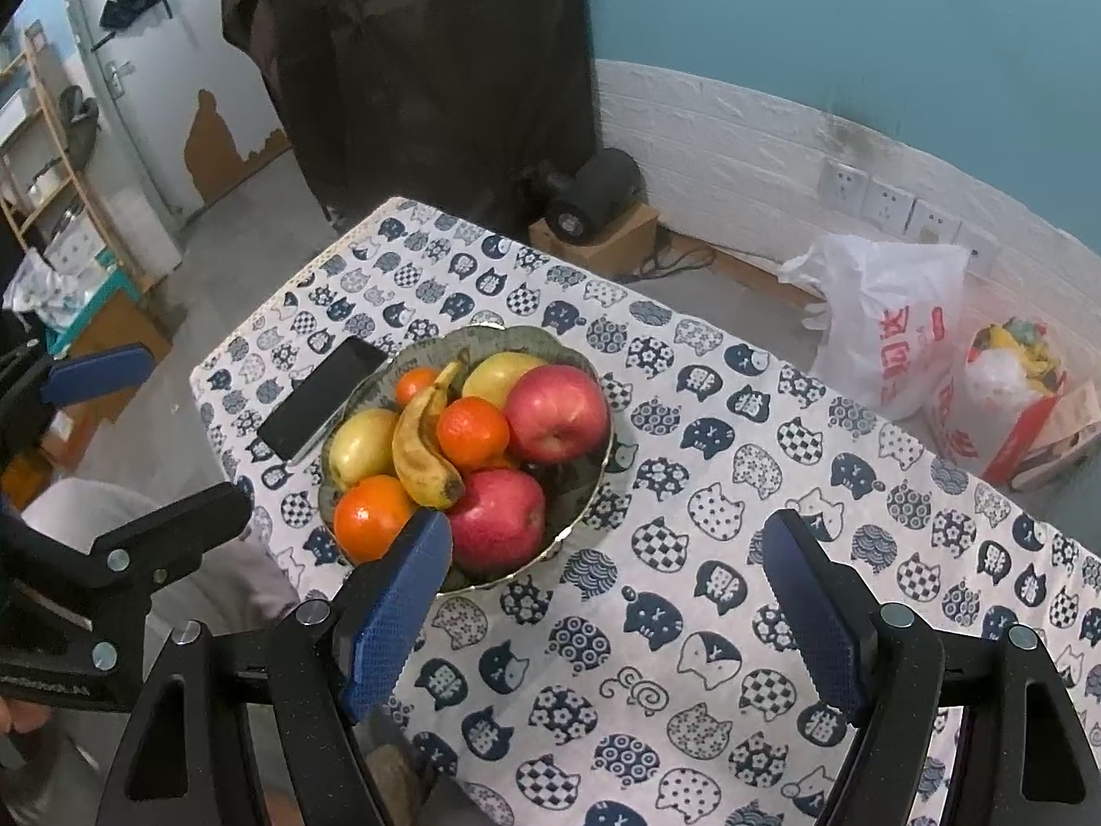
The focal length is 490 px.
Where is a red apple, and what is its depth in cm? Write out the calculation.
Location: (556, 409)
Edges: (509, 424), (605, 401)
Size in the image = sqrt((605 - 509)**2 + (424 - 401)**2) = 99 px
Actual size ~ 6.7 cm
Distance from the camera = focal length * actual size / size in the image = 490 * 6.7 / 99 = 33.2 cm
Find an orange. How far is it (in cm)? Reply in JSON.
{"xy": [377, 508], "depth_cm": 29.0}
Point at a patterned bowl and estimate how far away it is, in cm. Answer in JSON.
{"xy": [569, 484], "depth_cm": 34.0}
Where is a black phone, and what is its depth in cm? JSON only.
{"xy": [303, 416], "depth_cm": 42.2}
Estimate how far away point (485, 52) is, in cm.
64.0
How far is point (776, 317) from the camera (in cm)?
93.6
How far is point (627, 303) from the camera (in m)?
0.451
